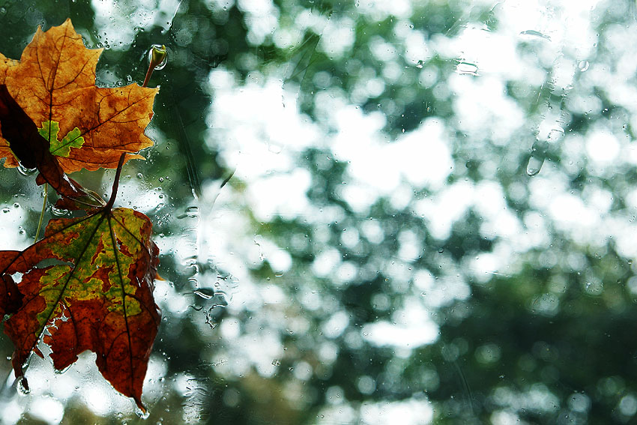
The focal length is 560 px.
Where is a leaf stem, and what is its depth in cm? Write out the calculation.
Location: (42, 212)
Edges: (36, 241), (47, 184)
Apparent span = sqrt((47 - 36)**2 + (241 - 184)**2) = 58 px
Actual span ~ 2.8 cm
Depth = focal length * actual span / apparent span = 560 * 2.8 / 58 = 27.0 cm
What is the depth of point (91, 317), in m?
0.216
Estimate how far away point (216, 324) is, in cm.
30.9
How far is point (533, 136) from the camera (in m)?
0.346
